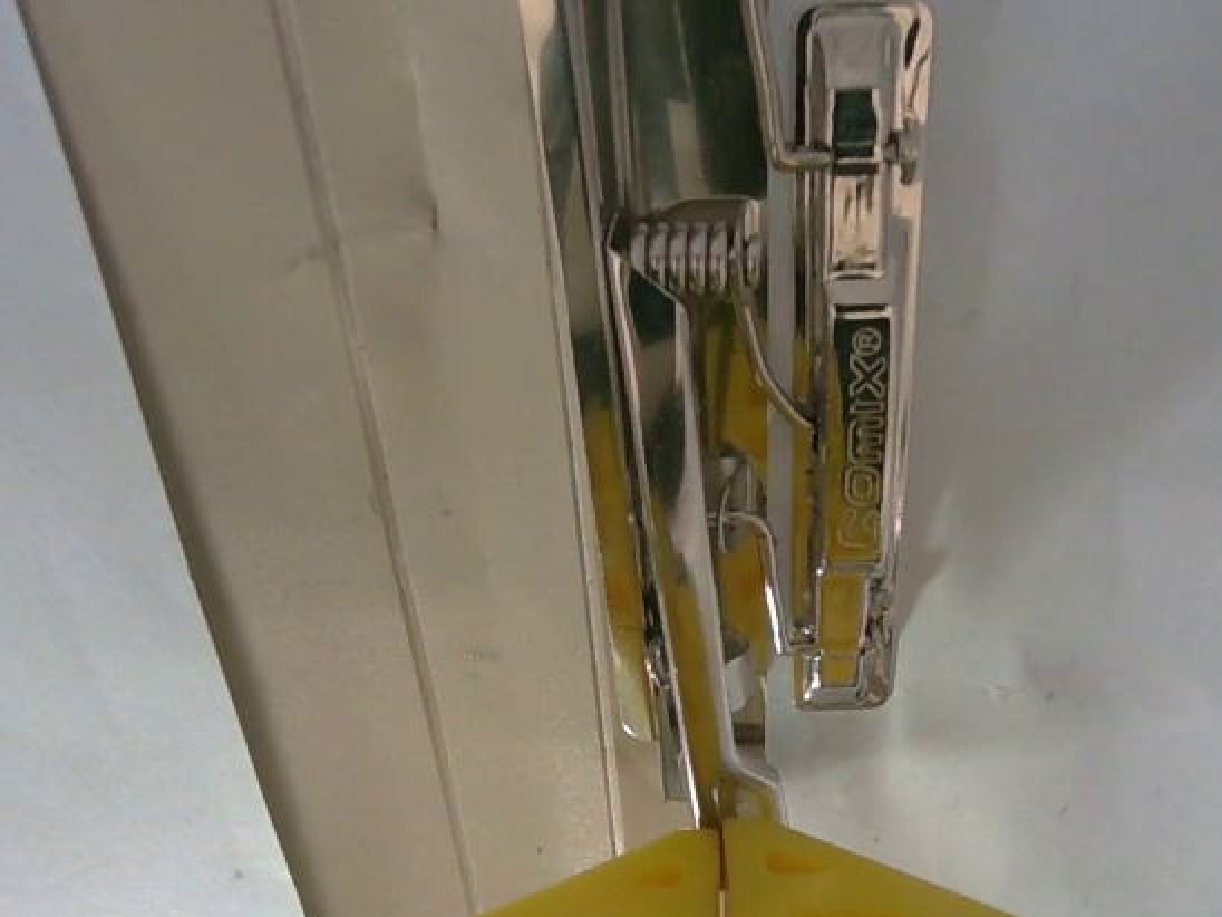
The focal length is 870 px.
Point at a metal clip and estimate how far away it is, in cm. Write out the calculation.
Position in the image: (681, 134)
Edges: (580, 407), (905, 413)
Size in the image = sqrt((905 - 580)**2 + (413 - 407)**2) = 325 px
Real size ~ 2.9 cm
Depth = focal length * real size / size in the image = 870 * 2.9 / 325 = 7.8 cm
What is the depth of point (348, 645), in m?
0.10
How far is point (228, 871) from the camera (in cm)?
11.1
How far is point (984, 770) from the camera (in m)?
0.11
